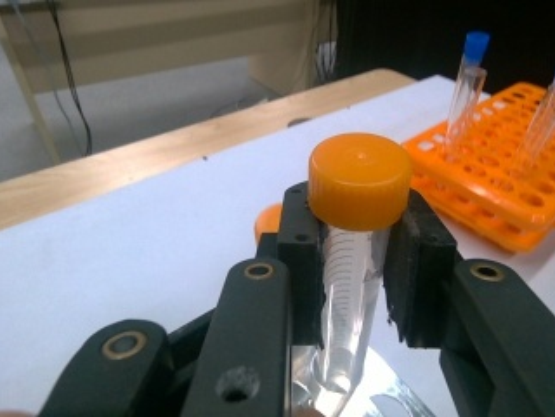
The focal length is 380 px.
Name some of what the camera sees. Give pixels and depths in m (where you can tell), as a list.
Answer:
- clear tube [347,294]
- orange cap [359,179]: 0.081 m

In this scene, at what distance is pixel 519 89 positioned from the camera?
40.2cm

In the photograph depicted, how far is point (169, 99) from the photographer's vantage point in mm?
1934

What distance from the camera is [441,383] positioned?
0.201m

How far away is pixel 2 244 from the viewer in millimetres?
286

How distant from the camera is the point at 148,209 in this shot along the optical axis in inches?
12.44

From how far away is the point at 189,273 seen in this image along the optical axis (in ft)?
0.864

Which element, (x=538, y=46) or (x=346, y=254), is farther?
(x=538, y=46)

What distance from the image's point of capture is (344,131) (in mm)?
421

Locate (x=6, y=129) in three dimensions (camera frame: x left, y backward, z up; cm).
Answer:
(120.3, -177.8, 35.2)

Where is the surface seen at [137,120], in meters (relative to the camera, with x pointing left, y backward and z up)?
(0.626, -1.762, 0.397)

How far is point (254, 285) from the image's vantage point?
69 millimetres

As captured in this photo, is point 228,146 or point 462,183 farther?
point 228,146

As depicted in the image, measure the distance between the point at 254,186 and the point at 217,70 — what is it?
6.677ft

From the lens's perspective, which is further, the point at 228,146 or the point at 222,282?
the point at 228,146

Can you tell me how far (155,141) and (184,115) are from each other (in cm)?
146.1

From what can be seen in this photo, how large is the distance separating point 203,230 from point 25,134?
1.812 metres

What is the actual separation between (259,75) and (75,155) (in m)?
1.012
